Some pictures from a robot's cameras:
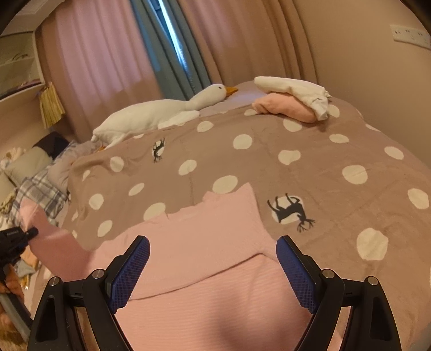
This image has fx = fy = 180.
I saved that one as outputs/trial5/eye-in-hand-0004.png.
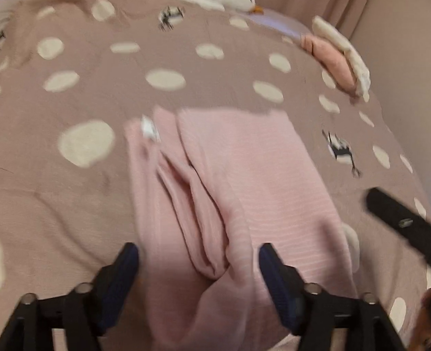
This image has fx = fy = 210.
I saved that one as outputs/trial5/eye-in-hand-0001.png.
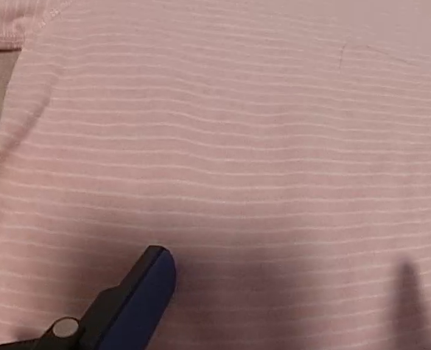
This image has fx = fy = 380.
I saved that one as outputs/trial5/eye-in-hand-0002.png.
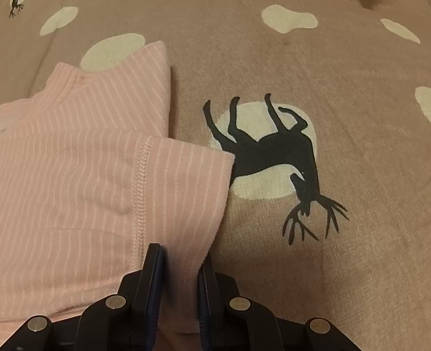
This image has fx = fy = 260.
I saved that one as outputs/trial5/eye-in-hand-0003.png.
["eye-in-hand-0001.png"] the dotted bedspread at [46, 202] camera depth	5.8 inches
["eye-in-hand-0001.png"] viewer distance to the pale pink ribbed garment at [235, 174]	8.0 inches
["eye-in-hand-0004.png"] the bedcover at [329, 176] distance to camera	13.5 inches
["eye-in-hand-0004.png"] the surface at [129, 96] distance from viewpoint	49.8 inches
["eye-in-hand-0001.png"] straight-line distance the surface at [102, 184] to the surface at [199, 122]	4.8 inches
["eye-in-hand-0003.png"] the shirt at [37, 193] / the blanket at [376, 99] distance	9.8 inches
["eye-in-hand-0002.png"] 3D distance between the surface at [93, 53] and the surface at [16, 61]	1.7 inches
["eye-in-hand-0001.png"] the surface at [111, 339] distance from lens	4.0 inches
